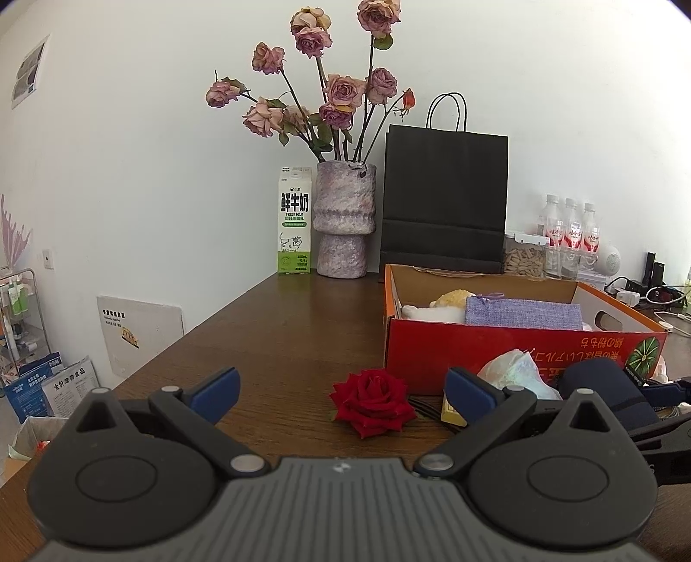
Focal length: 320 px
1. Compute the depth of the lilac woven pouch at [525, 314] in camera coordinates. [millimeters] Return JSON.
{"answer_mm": 305}
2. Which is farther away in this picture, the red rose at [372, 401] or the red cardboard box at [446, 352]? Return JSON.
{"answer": "red cardboard box"}
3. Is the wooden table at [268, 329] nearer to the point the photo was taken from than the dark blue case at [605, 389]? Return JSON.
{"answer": false}
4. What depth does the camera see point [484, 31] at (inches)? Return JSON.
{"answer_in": 22.7}
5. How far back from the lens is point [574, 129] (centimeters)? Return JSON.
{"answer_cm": 60.4}
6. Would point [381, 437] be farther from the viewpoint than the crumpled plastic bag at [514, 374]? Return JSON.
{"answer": true}
